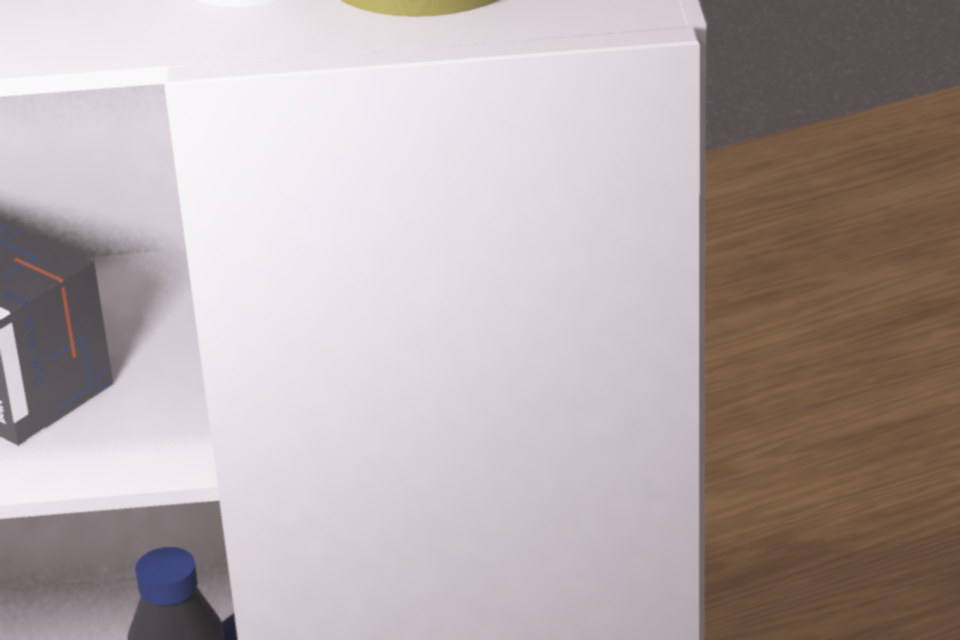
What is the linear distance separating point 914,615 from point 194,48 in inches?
34.65

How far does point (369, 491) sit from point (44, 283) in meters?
0.19

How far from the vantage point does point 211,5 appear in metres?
1.11

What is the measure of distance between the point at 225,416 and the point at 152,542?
345 mm

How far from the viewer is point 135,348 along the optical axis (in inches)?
50.86

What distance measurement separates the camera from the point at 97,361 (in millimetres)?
1250

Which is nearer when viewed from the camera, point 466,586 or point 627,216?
point 627,216

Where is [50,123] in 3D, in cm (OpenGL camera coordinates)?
(-22.3, 10.2, -132.0)

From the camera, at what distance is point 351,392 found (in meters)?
1.15

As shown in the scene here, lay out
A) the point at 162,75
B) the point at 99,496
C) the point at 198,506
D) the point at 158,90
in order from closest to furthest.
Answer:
the point at 162,75, the point at 99,496, the point at 158,90, the point at 198,506

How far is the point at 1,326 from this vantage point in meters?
1.19

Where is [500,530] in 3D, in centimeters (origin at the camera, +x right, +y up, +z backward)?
(1.0, -10.0, -120.0)

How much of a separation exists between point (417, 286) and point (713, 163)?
121.7 centimetres

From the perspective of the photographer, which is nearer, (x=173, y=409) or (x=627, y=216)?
(x=627, y=216)

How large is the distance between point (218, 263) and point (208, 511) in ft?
1.28

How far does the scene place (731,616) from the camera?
1.79m

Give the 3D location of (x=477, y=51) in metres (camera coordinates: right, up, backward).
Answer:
(-0.001, 0.113, -1.066)

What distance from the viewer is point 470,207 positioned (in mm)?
1100

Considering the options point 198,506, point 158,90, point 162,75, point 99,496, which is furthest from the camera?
point 198,506

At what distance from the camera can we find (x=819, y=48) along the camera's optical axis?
3.93m

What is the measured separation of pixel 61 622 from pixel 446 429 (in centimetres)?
39.2

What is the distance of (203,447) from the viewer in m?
1.22
